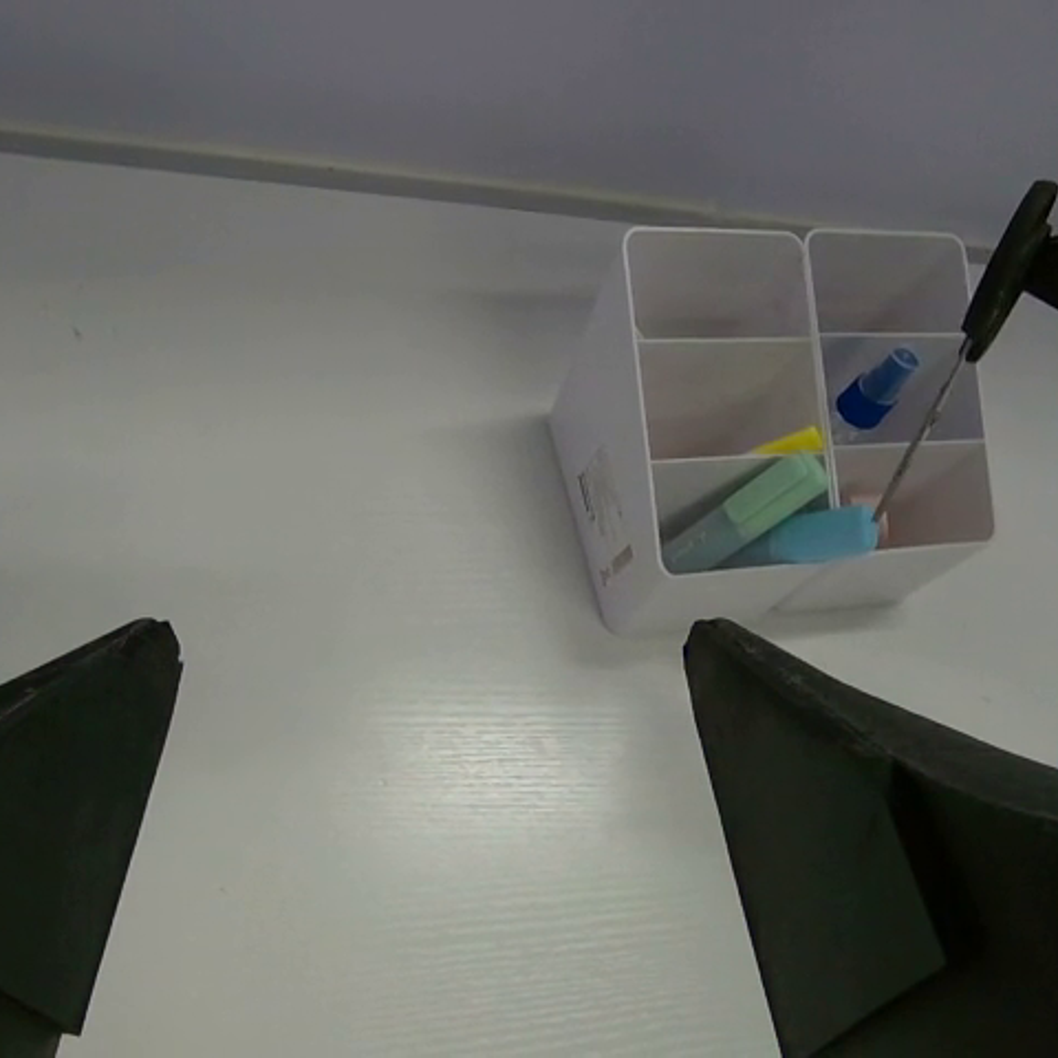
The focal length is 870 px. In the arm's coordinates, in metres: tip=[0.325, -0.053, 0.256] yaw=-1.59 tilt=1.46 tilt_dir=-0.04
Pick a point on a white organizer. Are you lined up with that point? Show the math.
White organizer: pixel (679, 358)
Spot straight below the gripper: (332, 894)
Gap right in the picture: about 0.136 m
Gap up in the picture: about 0.218 m
Picture right, in the arm's axes = (cos(yaw), sin(yaw)) = (cos(-1.59), sin(-1.59)) = (-0.019, -1.000)
Picture up, in the arm's axes = (-sin(yaw), cos(yaw)) = (1.000, -0.019)
Move = gap right * picture right + gap up * picture up = 0.136 * (-0.019, -1.000) + 0.218 * (1.000, -0.019) = (0.215, -0.140) m
Goal = tip + move = (0.325, -0.053) + (0.215, -0.140) = (0.540, -0.193) m
Length of the move = sqrt(0.215^2 + (-0.140)^2) = 0.257 m
Lined up (within 0.02 m)? 0.257 >= 0.02, so no
